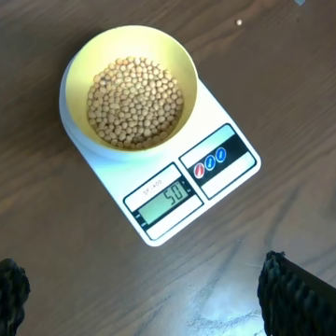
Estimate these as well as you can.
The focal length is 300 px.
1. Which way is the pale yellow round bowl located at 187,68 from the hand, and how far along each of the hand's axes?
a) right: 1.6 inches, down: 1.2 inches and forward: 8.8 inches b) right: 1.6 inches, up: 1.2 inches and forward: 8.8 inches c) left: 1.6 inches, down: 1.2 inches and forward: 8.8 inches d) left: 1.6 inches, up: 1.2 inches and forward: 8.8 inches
b
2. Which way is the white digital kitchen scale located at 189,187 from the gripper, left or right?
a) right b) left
a
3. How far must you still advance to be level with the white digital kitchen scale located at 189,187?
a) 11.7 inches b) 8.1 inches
b
